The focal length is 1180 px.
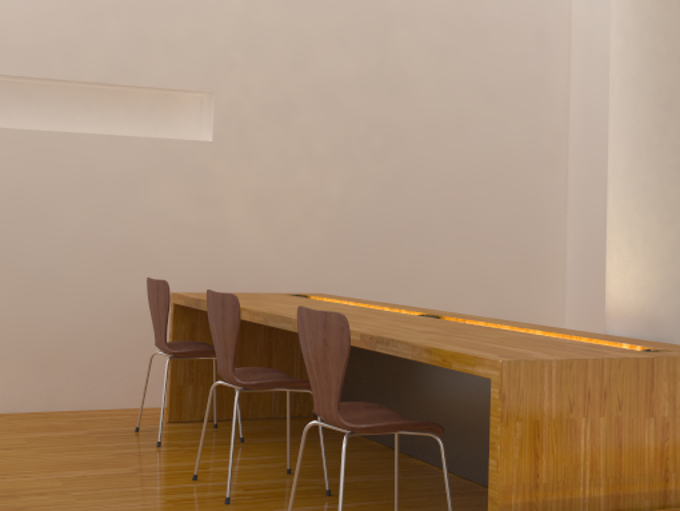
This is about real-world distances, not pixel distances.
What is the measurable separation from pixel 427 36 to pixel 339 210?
1.15m

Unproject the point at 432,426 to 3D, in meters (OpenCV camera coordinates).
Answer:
(0.26, 0.47, 3.30)

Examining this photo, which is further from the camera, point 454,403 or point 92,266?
point 92,266

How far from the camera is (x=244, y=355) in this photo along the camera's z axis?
231 inches

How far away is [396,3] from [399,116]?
0.65 metres

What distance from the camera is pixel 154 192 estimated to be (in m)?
6.21

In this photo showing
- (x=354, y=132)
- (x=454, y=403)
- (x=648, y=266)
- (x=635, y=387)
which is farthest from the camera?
(x=354, y=132)

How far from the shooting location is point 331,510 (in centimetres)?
398

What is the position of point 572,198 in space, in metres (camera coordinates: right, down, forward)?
(1.41, -0.34, 7.10)

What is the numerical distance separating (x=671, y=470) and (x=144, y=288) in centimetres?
370

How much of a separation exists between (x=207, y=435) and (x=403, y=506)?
1.58 m

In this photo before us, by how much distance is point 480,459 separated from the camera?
4.41 meters

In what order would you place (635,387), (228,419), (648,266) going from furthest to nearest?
(228,419) > (648,266) > (635,387)

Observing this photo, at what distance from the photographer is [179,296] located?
18.5 ft

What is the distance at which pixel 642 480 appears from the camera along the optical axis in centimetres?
299

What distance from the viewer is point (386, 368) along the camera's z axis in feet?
17.1

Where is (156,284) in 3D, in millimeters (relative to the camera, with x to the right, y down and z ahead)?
(-785, 121, 5229)

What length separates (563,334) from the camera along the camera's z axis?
369 centimetres

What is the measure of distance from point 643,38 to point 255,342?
287 cm

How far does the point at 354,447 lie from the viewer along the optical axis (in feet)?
16.9

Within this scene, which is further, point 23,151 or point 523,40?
point 523,40

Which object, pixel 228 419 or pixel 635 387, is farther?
pixel 228 419

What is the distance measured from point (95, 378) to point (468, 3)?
9.74ft
